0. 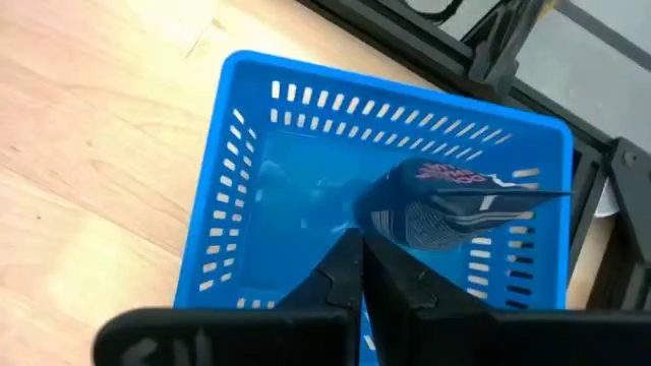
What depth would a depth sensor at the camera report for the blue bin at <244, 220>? About 171 mm
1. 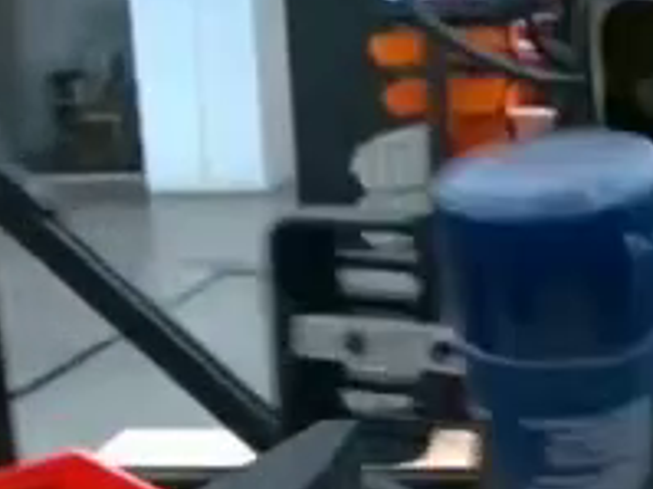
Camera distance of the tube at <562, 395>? About 132 mm
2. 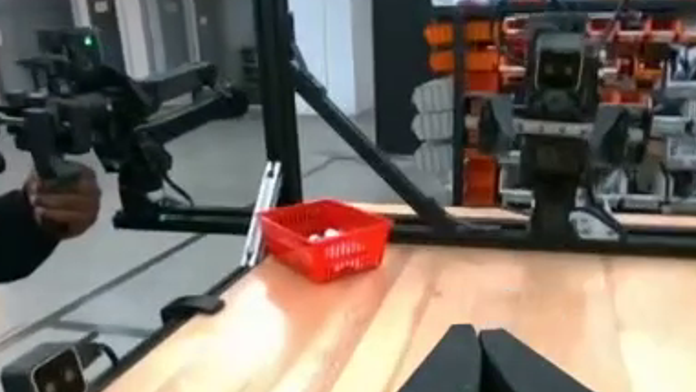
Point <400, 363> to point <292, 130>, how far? About 404 mm
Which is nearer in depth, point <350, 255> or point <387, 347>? Point <387, 347>
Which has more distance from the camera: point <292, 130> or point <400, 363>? Point <292, 130>
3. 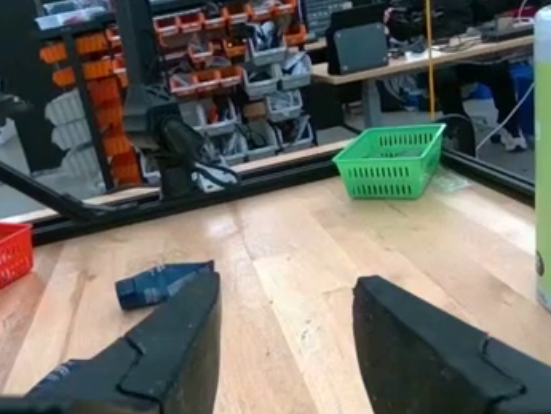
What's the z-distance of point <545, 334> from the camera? About 373 mm
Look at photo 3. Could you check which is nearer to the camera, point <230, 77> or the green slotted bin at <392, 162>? The green slotted bin at <392, 162>
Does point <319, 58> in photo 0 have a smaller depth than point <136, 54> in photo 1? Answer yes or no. Yes
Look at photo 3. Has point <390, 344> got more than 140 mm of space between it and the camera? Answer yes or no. No
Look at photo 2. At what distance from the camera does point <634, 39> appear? About 2131 mm
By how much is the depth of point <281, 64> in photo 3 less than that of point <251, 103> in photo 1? 2913 mm
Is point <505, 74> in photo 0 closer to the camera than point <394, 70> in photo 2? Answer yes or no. Yes
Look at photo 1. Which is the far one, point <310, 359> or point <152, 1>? Point <152, 1>
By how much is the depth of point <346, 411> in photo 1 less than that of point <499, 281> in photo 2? 409 mm
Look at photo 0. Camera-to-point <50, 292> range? About 158 mm
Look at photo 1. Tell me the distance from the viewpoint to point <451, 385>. About 237 mm
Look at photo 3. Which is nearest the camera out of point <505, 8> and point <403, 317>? Point <403, 317>
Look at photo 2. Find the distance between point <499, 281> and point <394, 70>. About 3432 mm
